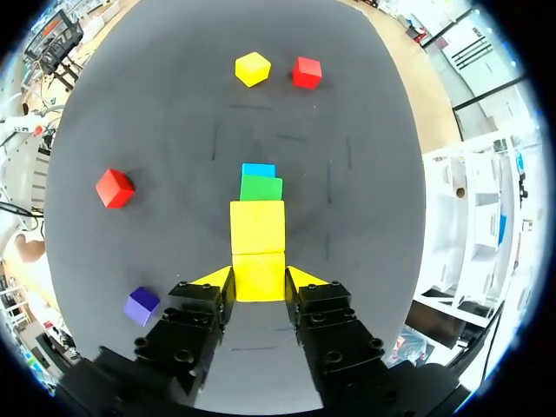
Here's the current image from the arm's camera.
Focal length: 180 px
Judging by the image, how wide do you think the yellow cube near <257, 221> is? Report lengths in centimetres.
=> 2.9 centimetres.
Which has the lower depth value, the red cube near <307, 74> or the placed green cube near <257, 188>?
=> The placed green cube.
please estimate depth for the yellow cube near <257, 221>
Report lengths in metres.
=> 0.099 metres.
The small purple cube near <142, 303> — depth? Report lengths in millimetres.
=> 138 millimetres.
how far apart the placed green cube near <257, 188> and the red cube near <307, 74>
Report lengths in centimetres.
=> 16.3 centimetres.
